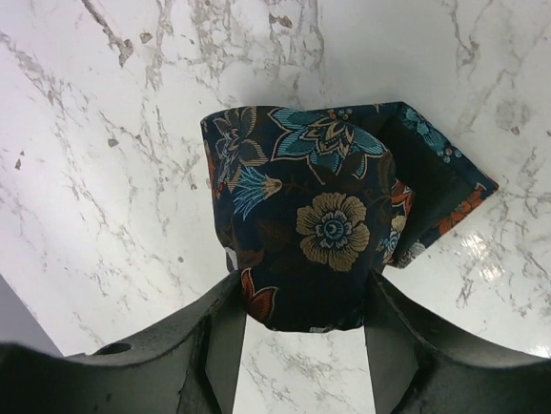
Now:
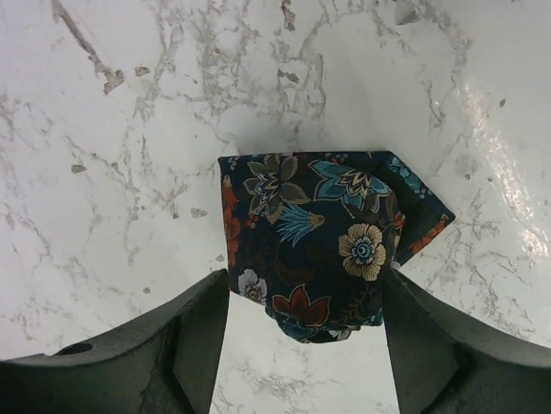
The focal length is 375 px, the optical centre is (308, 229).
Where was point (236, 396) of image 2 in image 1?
[268, 369]
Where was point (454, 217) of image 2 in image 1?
[496, 187]
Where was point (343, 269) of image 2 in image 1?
[301, 252]
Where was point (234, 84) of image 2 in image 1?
[227, 39]
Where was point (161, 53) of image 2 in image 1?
[159, 15]
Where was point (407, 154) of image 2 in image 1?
[428, 104]
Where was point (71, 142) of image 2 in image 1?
[103, 117]
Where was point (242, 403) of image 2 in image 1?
[274, 376]
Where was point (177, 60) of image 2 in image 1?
[173, 20]
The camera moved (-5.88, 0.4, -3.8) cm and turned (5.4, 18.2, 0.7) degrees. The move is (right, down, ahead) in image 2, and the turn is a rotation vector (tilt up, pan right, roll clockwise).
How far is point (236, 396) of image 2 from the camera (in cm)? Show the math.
Same point in image 1: (268, 369)
Lens distortion: small
With the camera's turn undone = (268, 369) rotated by (-5.4, -18.2, -0.7) degrees = (136, 428)
Shift in x = 136 - 236 = -100 px
Pixels from centre = 136 - 308 = -172 px
Depth = (focal length * move right - pixels from centre * move ahead) / shift = (375 * (-5.88) - (-172) * (-3.8)) / (-100) = (-2205 - 653.6) / (-100) = -2858.6 / (-100) = 28.6 cm
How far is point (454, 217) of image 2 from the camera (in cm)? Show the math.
Same point in image 1: (496, 187)
Lens distortion: small
With the camera's turn undone = (496, 187) rotated by (-5.4, -18.2, -0.7) degrees = (363, 224)
Shift in x = 363 - 454 = -91 px
Pixels from centre = 363 - 308 = 55 px
Depth = (focal length * move right - pixels from centre * move ahead) / shift = (375 * (-5.88) - 55 * (-3.8)) / (-91) = (-2205 - (-209)) / (-91) = -1996 / (-91) = 21.9 cm
